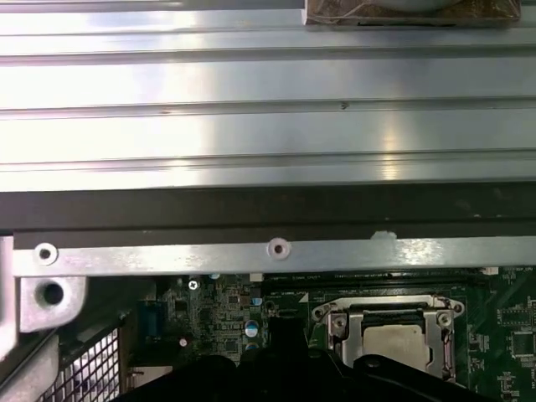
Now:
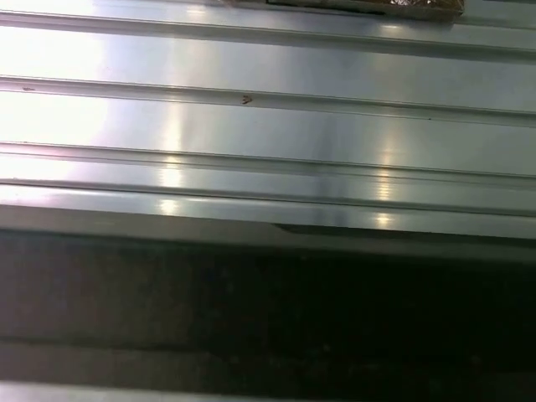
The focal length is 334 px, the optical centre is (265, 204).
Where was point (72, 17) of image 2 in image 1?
[199, 49]
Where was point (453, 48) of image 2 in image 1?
[512, 48]
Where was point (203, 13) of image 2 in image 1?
[306, 38]
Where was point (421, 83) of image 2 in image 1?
[487, 80]
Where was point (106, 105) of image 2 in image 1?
[232, 119]
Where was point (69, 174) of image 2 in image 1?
[207, 179]
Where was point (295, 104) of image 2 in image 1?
[386, 106]
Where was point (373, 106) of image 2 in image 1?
[449, 103]
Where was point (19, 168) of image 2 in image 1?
[166, 178]
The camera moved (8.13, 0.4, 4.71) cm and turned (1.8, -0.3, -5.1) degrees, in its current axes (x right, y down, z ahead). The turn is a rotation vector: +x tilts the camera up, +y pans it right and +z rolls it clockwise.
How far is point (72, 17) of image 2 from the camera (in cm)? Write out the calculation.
Match in image 1: (199, 49)
Lens distortion: small
With the camera's turn undone = (199, 49) rotated by (-1.8, 0.3, 5.1) degrees = (215, 57)
Shift in x = 215 - 72 = 143 px
Pixels from centre = 215 - 265 = -50 px
Depth = (focal length * move right - pixels from centre * move ahead) / shift = (334 * 8.13 - (-50) * 4.71) / 143 = (2715.42 - (-235.5)) / 143 = 2950.92 / 143 = 20.6 cm
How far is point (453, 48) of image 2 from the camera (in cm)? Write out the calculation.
Match in image 1: (512, 48)
Lens distortion: small
With the camera's turn undone = (512, 48) rotated by (-1.8, 0.3, 5.1) degrees = (524, 82)
Shift in x = 524 - 453 = 71 px
Pixels from centre = 524 - 265 = 259 px
Depth = (focal length * move right - pixels from centre * move ahead) / shift = (334 * 8.13 - 259 * 4.71) / 71 = (2715.42 - 1219.89) / 71 = 1495.53 / 71 = 21.1 cm
